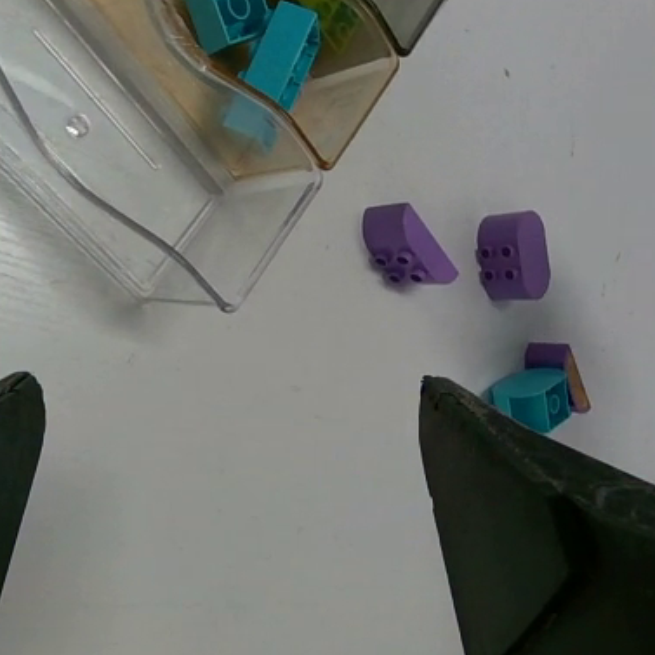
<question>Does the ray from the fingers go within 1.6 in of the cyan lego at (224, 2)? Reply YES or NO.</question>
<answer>YES</answer>
